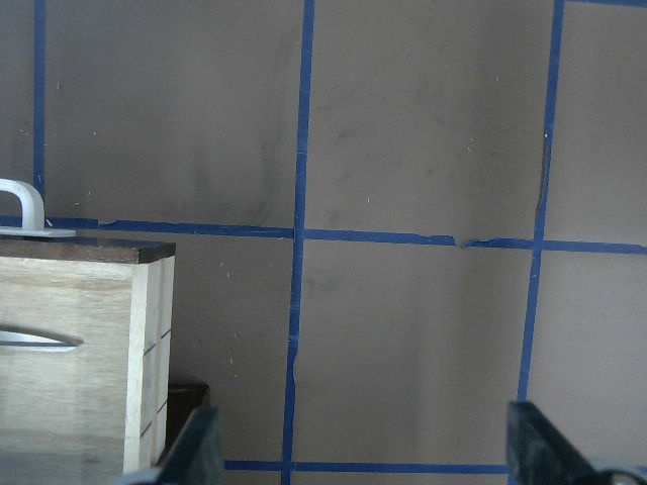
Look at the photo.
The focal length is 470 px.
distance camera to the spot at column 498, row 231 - 46 cm
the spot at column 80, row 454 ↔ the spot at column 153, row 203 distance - 22 cm
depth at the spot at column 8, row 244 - 26 cm
